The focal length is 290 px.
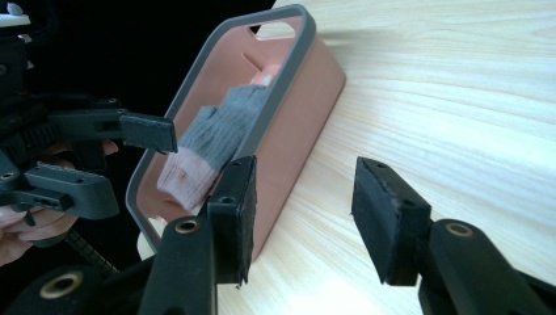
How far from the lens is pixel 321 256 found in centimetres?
25.1

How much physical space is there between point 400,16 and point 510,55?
0.398 ft

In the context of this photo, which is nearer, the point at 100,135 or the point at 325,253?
the point at 100,135

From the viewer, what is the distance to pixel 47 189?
0.448ft

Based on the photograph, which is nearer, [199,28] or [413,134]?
[413,134]

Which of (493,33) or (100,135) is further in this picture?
(493,33)

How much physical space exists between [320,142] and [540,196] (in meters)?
0.179

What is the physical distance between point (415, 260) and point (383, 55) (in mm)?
270

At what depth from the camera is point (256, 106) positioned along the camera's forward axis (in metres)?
0.309

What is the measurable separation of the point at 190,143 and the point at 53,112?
0.137 metres

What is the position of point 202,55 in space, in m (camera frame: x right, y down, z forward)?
(-0.101, -0.137, 0.384)

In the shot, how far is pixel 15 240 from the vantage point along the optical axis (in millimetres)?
212

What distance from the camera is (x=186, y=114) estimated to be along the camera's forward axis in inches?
15.30

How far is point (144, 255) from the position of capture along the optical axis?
442 mm

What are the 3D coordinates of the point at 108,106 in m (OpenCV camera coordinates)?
(-0.127, -0.038, 0.212)

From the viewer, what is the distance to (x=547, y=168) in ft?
0.571

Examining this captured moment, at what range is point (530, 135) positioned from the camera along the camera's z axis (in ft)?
0.610

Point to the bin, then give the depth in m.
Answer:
[308, 79], 0.268 m

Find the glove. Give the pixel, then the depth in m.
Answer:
(219, 141), 0.299 m
